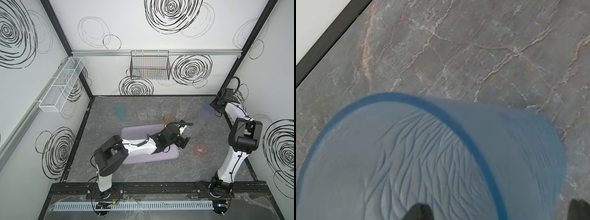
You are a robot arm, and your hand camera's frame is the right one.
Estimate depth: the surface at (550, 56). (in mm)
The camera is 202 mm from the surface at (550, 56).

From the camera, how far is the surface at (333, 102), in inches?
I'd say 12.7 in.

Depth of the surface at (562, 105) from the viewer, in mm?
199 mm.

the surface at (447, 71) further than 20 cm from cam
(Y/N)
Y

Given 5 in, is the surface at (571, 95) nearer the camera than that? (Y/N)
N

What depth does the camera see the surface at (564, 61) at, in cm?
About 19.6 cm.

